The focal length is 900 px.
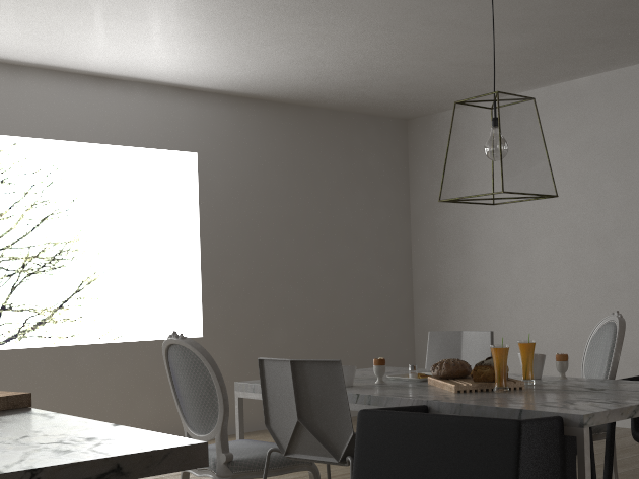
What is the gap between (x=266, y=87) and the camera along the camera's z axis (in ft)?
20.4

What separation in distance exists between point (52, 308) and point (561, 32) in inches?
142

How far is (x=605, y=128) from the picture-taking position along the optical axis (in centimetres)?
599

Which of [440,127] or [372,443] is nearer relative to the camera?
[372,443]

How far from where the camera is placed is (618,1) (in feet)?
14.9

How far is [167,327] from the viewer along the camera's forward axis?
6442mm

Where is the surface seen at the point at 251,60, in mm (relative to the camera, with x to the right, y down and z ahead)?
(-410, -1077, 5510)

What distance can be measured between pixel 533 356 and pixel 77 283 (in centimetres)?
366

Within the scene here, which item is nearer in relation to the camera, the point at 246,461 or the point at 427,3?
the point at 246,461

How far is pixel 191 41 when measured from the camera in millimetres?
5077

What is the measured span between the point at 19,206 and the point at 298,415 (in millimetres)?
3596

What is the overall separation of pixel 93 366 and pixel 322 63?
2.36m

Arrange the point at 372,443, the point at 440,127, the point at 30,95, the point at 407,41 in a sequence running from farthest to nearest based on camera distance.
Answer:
the point at 440,127, the point at 30,95, the point at 407,41, the point at 372,443

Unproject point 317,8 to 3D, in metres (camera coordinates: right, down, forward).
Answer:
(-0.01, -1.15, 4.56)

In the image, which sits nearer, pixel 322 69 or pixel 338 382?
pixel 338 382

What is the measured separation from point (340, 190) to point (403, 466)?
4.55 meters

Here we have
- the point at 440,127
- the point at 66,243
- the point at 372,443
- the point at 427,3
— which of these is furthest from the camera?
the point at 440,127

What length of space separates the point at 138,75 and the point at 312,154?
156 centimetres

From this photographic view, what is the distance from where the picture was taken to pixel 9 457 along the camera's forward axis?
1.29 m

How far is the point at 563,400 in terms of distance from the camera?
2.80 meters

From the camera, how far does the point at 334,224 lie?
693 cm

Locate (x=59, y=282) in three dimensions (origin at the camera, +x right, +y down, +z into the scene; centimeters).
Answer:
(-170, 29, 598)

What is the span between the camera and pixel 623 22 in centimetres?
490
